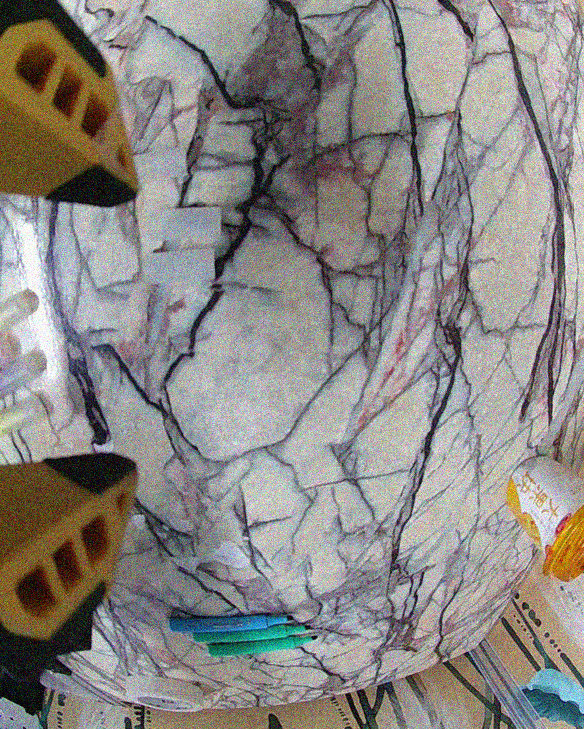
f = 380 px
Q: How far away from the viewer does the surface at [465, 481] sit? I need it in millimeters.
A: 274 millimetres.
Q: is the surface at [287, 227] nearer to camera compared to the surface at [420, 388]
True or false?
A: True.
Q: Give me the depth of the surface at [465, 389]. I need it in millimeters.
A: 244 millimetres.
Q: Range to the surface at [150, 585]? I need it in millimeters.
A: 244 millimetres.
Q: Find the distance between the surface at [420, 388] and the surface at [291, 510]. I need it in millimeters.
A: 121 millimetres.
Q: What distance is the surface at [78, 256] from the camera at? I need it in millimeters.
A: 172 millimetres.
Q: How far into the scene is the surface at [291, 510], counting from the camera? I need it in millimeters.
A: 243 millimetres.
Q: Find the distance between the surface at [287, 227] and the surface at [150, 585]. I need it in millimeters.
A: 300 millimetres.
